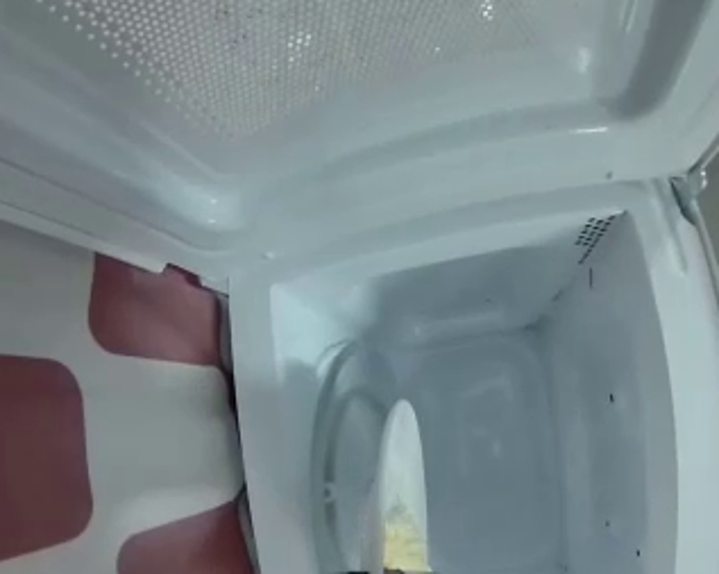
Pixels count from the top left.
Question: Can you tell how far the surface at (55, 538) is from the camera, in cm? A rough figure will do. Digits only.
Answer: 7

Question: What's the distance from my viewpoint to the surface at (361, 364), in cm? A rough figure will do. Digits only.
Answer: 27

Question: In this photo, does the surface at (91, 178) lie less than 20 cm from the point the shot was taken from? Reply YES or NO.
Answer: YES

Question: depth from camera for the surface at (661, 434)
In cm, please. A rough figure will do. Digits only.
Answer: 11

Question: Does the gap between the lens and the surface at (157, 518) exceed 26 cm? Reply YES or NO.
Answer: NO

